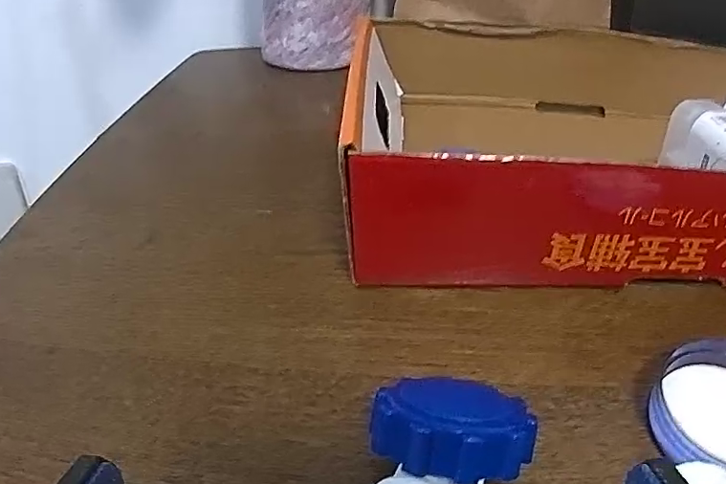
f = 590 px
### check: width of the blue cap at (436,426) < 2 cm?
Nope

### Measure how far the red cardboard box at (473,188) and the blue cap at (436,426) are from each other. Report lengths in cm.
Around 10.6 cm

